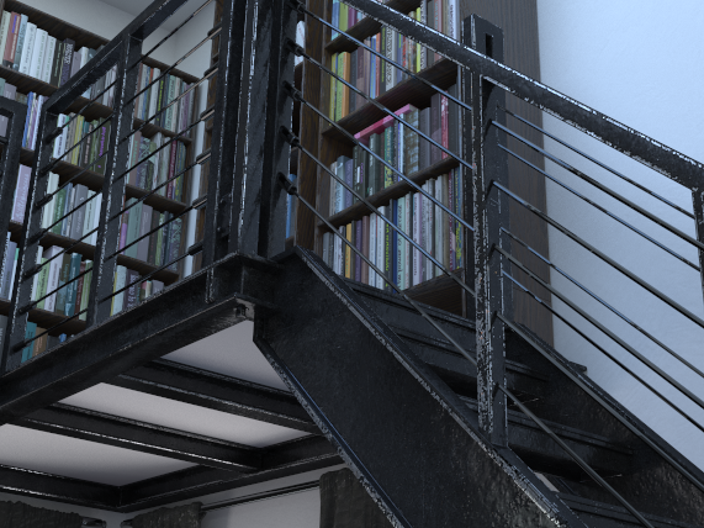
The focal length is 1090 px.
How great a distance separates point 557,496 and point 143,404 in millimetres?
1551

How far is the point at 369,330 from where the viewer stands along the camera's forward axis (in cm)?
173

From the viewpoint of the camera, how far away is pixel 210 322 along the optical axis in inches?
80.0

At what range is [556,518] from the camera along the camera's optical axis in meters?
1.35

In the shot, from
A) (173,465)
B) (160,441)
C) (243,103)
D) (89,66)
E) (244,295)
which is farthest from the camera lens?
(173,465)

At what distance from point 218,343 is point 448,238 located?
0.60 metres

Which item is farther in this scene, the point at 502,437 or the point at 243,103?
the point at 243,103

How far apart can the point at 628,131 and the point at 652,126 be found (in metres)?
1.17

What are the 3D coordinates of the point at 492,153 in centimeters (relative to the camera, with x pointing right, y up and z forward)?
(21, 16, 166)

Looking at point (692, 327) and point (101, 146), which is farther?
point (101, 146)

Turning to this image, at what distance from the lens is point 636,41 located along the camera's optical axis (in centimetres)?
266

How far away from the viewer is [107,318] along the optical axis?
7.52 ft

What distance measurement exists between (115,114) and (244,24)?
1.67 ft

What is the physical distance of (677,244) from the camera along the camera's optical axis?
7.89 feet

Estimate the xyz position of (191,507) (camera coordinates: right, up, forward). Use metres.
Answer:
(-0.51, -0.77, 3.43)

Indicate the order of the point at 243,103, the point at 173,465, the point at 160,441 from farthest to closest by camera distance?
the point at 173,465, the point at 160,441, the point at 243,103

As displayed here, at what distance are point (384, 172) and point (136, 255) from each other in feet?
4.71

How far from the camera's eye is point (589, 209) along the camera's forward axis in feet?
8.62

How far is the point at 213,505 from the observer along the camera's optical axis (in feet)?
11.0

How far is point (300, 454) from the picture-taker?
3144mm

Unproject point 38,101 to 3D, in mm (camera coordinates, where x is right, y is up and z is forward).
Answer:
(-1145, 594, 3914)

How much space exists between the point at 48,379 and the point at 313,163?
104cm

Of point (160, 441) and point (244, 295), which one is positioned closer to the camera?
point (244, 295)
